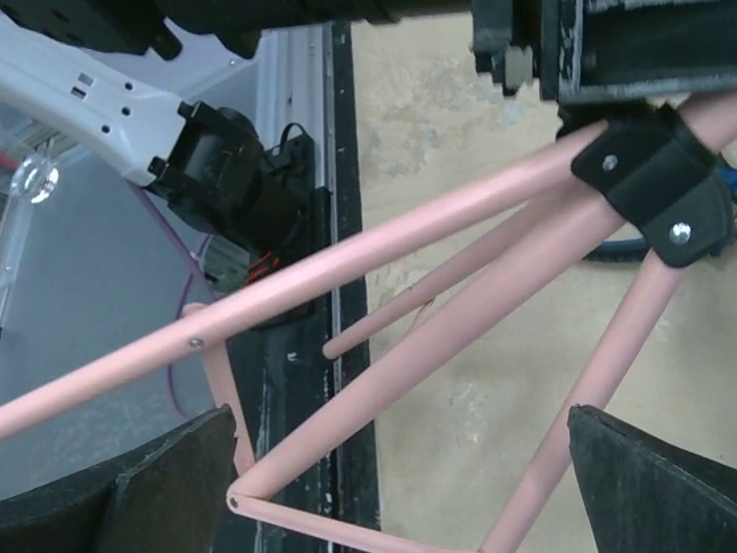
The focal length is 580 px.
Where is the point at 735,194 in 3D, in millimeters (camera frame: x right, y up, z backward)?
(221, 49, -330)

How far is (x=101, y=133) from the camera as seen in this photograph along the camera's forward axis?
0.40 meters

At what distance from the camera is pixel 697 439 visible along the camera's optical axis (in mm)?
309

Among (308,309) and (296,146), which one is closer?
(308,309)

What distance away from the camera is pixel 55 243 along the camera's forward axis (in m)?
0.79

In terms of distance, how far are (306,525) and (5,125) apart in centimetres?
84.0

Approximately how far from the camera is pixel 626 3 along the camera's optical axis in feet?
0.48

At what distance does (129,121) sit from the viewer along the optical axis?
1.354 ft

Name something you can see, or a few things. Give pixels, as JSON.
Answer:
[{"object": "pink legs", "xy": [580, 394]}]

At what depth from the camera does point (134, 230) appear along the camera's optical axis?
693 millimetres

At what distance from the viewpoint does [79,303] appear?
27.54 inches

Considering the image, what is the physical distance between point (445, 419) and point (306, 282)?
0.24 metres

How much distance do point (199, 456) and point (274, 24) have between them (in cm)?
13.5

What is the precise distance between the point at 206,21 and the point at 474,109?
1.126ft

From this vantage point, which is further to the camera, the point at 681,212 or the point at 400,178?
the point at 400,178

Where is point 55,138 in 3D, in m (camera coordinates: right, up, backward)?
(-0.463, 0.204, -0.884)

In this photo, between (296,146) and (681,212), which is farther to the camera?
(296,146)

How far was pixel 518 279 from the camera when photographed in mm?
200
